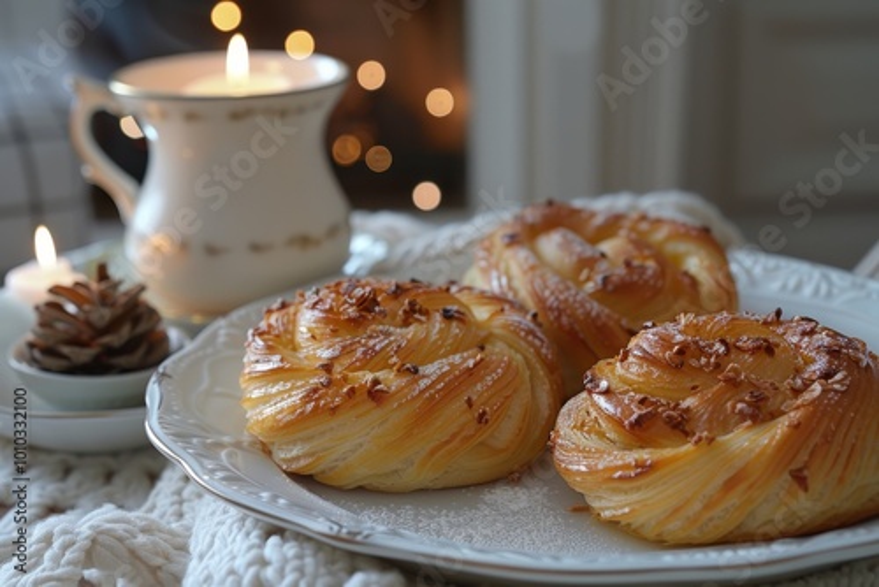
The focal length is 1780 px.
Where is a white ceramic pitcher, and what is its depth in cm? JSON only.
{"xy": [222, 178], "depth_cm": 76.3}
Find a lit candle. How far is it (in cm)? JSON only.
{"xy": [238, 76], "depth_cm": 80.8}
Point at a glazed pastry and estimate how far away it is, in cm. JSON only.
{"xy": [399, 385], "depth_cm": 60.9}
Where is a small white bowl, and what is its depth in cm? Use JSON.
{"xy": [88, 384], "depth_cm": 68.1}
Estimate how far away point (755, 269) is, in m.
0.77
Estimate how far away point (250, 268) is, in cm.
77.3
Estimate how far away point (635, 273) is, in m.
0.69
